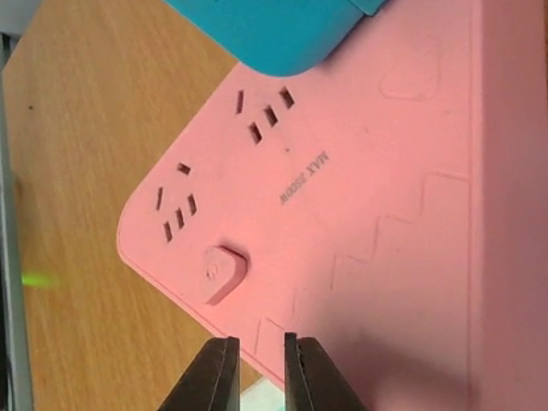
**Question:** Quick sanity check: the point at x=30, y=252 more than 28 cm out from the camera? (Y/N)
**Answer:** Y.

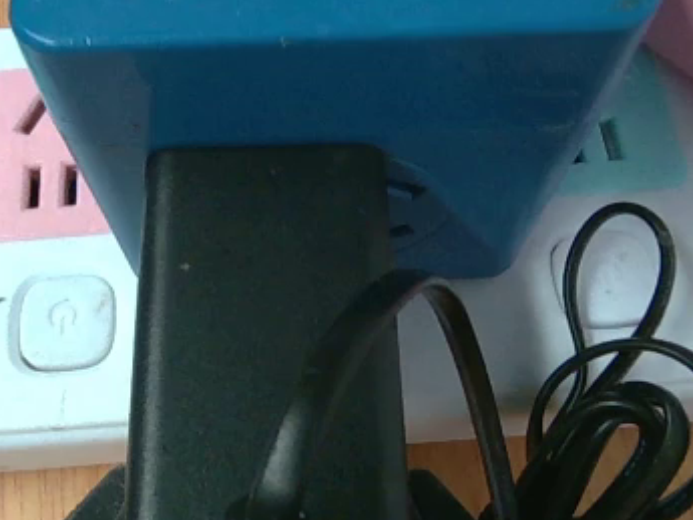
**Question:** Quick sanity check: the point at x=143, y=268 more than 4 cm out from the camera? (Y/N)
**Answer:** Y.

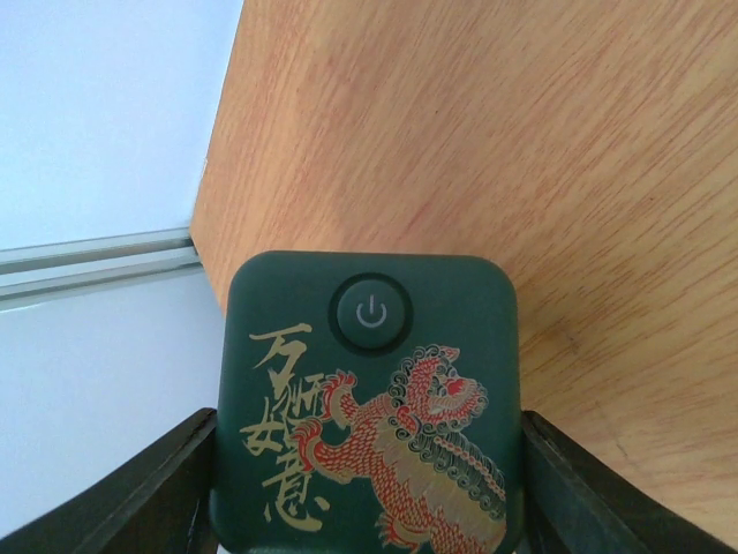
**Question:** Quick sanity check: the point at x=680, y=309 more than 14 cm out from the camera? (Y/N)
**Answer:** N.

